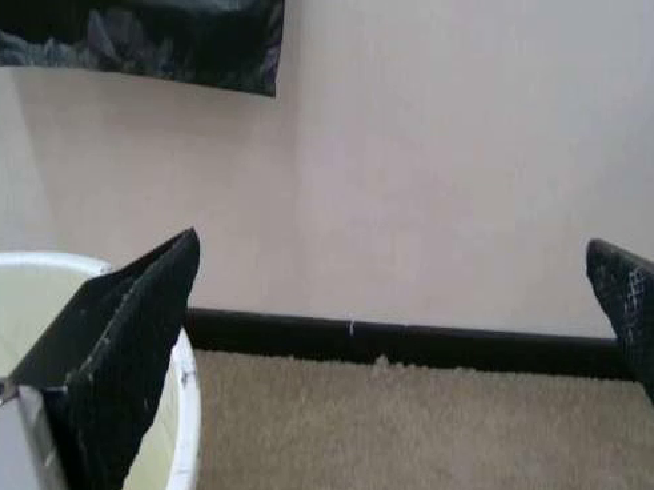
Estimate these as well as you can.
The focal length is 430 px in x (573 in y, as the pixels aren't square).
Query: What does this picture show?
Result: Two black gripper fingers are in front of a pale wall with a black baseboard and beige carpet, with a white round container at the left and a dark, glossy sheet hanging at the top left.
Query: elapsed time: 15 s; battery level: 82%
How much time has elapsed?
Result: 15 s
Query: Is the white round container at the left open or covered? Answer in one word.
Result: Open
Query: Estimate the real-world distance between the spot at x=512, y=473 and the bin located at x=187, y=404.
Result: 43.6 cm
